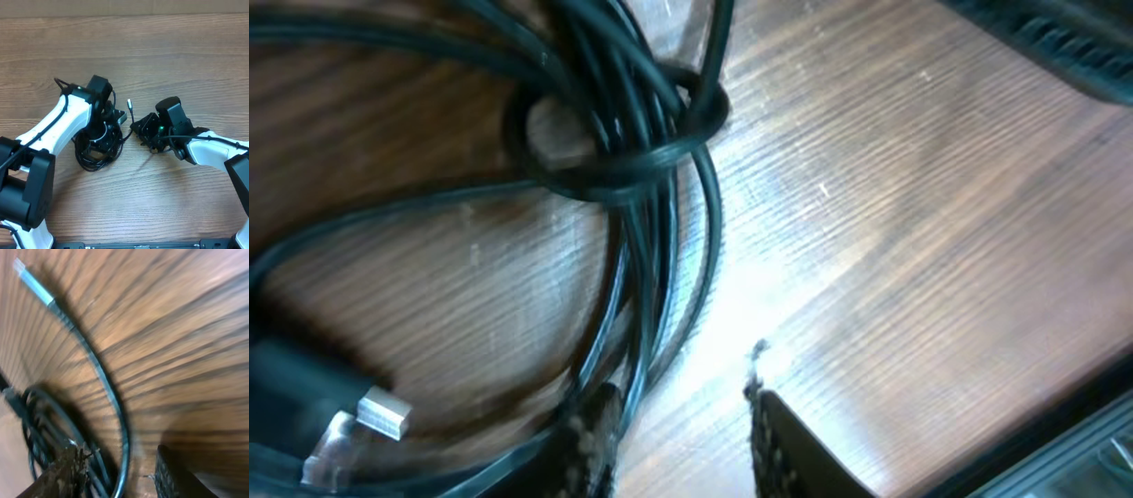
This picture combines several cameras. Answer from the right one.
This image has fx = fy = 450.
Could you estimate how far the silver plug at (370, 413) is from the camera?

About 11.4 cm.

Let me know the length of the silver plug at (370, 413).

About 1.4 cm.

